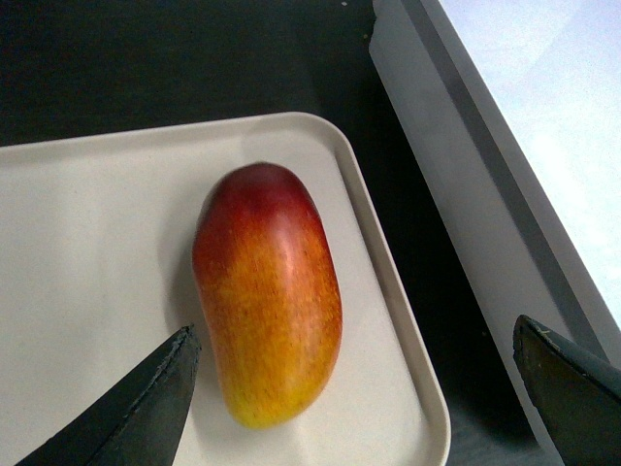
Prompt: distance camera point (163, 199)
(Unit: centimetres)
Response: Its depth is about 22.1 centimetres.

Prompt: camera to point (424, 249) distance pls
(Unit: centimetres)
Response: Around 22.9 centimetres.

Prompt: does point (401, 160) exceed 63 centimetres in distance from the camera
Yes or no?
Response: no

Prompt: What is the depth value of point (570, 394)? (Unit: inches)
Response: About 3.1 inches from the camera.

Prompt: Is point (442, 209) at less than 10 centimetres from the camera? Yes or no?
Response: no

